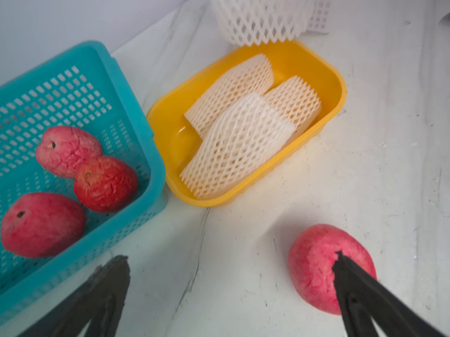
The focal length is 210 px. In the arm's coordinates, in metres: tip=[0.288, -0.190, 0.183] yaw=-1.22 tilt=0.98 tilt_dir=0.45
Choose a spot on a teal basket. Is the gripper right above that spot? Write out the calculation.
Teal basket: at (76, 91)
Spot straight below the gripper: (255, 270)
Gap right in the image ≈ -0.255 m
Gap up in the image ≈ 0.223 m
Image right, in the arm's axes = (cos(yaw), sin(yaw)) = (cos(-1.22), sin(-1.22)) = (0.344, -0.939)
Image up, in the arm's axes = (-sin(yaw), cos(yaw)) = (0.939, 0.344)
Move = gap right · image right + gap up · image up = -0.255 · (0.344, -0.939) + 0.223 · (0.939, 0.344) = (0.122, 0.316) m
Target = tip + move = (0.288, -0.190) + (0.122, 0.316) = (0.410, 0.126) m
Length of the move = √(0.122² + 0.316²) = 0.339 m
Lined up (within 0.02 m)? 0.339 ≥ 0.02, so no
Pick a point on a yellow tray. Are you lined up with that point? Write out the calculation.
Yellow tray: at (292, 60)
Spot straight below the gripper: (255, 270)
Gap right in the image ≈ 0.071 m
Gap up in the image ≈ 0.258 m
Image right, in the arm's axes = (cos(yaw), sin(yaw)) = (cos(-1.22), sin(-1.22)) = (0.344, -0.939)
Image up, in the arm's axes = (-sin(yaw), cos(yaw)) = (0.939, 0.344)
Move = gap right · image right + gap up · image up = 0.071 · (0.344, -0.939) + 0.258 · (0.939, 0.344) = (0.267, 0.022) m
Target = tip + move = (0.288, -0.190) + (0.267, 0.022) = (0.555, -0.168) m
Length of the move = √(0.267² + 0.022²) = 0.268 m
Lined up (within 0.02 m)? 0.268 ≥ 0.02, so no
